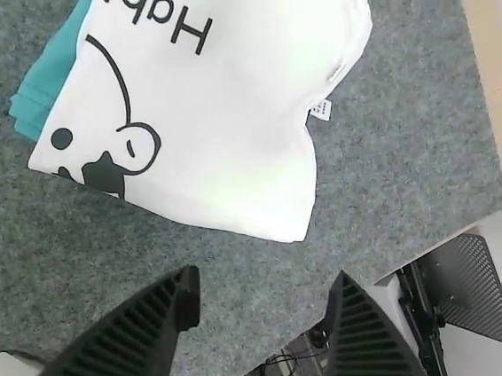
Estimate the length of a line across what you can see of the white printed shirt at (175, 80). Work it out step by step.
Real size: about 12.2 cm
Edges: (77, 49), (304, 121)
Size in the image = sqrt((304 - 77)^2 + (121 - 49)^2) = 238 px
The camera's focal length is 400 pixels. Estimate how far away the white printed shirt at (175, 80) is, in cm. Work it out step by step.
Distance = focal length * real size / size in the image = 400 * 12.2 / 238 = 20.5 cm
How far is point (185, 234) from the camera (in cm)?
27.6
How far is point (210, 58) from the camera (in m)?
0.207
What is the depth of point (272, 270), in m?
0.296
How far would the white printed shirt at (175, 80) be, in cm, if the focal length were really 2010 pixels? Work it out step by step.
Distance = focal length * real size / size in the image = 2010 * 12.2 / 238 = 103.0 cm
